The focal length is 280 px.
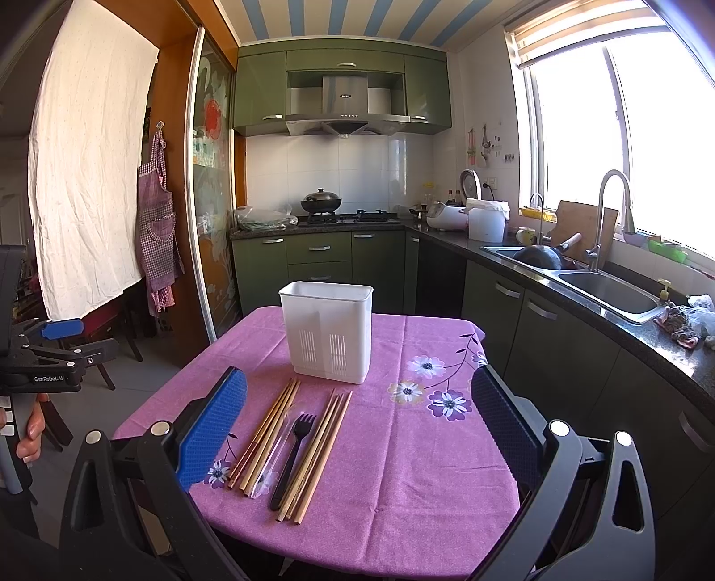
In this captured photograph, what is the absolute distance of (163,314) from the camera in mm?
1901

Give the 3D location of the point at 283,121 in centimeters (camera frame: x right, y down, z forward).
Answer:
(-54.2, -130.6, 172.6)

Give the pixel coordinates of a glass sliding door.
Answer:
(210,224)

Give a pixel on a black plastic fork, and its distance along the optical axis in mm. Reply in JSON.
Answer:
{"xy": [302, 427], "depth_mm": 353}

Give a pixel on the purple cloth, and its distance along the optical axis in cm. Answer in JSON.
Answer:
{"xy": [402, 447], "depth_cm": 32.4}

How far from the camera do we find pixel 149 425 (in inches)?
12.57

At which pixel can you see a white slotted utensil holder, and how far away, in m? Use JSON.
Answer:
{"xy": [327, 331], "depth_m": 0.427}

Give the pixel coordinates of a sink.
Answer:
[603,286]

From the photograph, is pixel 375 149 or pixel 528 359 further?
pixel 375 149

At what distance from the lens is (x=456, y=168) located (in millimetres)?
1962

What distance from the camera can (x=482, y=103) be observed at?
4.955 feet

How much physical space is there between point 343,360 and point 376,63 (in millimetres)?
2292

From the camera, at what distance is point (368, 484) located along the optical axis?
0.887ft

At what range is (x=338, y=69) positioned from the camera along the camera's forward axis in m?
1.612

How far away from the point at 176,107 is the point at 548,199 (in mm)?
2213

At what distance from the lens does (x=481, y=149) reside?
1669mm

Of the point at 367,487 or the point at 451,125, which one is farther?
the point at 451,125

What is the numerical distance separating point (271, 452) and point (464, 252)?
1102 mm

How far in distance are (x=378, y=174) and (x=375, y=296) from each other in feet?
3.665

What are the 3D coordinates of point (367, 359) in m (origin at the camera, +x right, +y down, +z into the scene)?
(0.020, 0.110, 0.460)

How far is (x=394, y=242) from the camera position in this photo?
6.564 feet

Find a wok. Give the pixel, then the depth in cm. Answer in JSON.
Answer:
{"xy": [321, 204], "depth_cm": 199.0}

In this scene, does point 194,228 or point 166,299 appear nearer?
point 194,228
